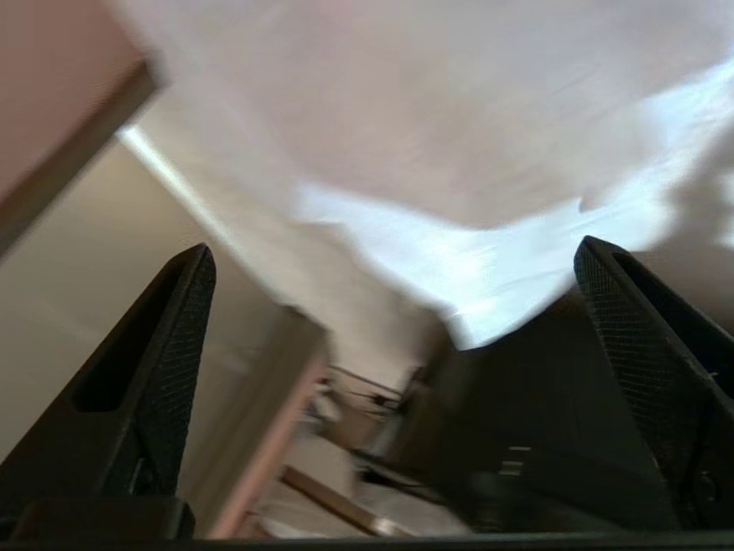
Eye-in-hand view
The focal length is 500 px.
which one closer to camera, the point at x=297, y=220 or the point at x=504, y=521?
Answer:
The point at x=504, y=521
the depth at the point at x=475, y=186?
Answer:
Roughly 44.1 cm
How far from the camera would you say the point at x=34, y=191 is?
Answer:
Roughly 27.8 cm
